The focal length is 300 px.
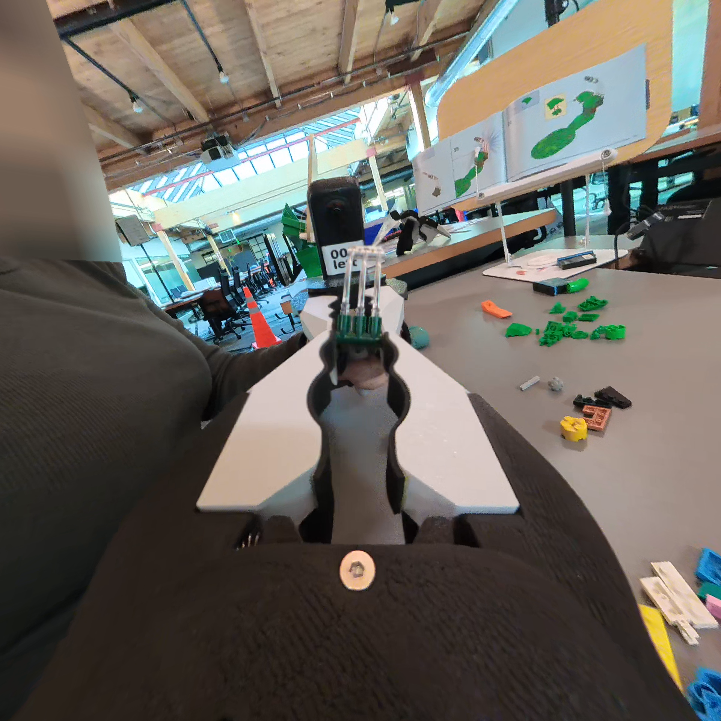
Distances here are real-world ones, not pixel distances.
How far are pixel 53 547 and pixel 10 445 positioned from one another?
0.198ft

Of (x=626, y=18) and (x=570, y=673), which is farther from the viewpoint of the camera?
(x=626, y=18)

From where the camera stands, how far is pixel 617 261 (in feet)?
1.68

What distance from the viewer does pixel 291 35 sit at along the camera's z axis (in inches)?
160.65

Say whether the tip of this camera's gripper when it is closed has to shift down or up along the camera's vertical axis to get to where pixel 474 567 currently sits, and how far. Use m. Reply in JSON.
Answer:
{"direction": "down", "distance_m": 0.048}

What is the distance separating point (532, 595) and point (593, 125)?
694mm

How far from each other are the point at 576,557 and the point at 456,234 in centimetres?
100.2

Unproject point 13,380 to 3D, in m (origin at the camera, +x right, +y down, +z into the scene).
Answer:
(-0.201, 0.012, 0.175)

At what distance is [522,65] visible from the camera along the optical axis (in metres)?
0.52

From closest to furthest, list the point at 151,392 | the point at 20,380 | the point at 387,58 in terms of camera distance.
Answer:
1. the point at 20,380
2. the point at 151,392
3. the point at 387,58

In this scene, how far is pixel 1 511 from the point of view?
15.0 centimetres

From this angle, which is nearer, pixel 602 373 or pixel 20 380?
pixel 20 380

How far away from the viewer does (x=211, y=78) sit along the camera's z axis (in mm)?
4358

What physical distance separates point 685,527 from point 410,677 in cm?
20.1

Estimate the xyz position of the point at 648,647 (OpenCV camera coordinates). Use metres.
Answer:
(0.043, 0.043, 0.045)

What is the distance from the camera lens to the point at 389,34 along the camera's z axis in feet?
15.72

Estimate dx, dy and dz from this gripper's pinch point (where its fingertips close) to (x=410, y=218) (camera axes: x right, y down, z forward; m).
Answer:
(0.145, -0.400, 0.729)

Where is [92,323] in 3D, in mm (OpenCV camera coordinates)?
(-217, -30, 244)

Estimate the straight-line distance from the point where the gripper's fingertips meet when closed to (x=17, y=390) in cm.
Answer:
20.0

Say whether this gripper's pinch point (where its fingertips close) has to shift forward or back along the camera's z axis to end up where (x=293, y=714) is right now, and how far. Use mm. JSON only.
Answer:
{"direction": "back", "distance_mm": 116}

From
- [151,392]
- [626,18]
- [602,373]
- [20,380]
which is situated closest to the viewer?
[20,380]

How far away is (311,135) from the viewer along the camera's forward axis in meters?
0.70

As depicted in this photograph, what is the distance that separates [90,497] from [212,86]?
6.41 meters

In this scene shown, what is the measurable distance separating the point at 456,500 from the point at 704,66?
3244mm

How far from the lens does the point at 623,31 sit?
45.0 centimetres

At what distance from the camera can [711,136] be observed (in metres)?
1.23

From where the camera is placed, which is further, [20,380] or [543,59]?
[543,59]
